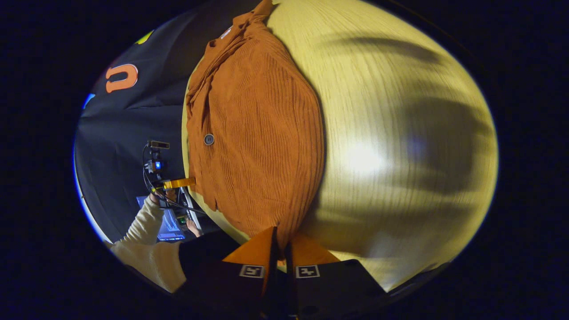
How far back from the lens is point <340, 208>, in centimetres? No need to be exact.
Roughly 10 cm from the viewpoint.
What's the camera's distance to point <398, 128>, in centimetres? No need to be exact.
Roughly 7 cm.
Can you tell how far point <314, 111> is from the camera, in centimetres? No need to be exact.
10 cm.
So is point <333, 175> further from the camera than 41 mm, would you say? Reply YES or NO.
YES
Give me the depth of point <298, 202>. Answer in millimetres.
It's about 108 mm away.
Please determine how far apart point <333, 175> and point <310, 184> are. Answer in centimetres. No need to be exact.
Just about 2 cm.
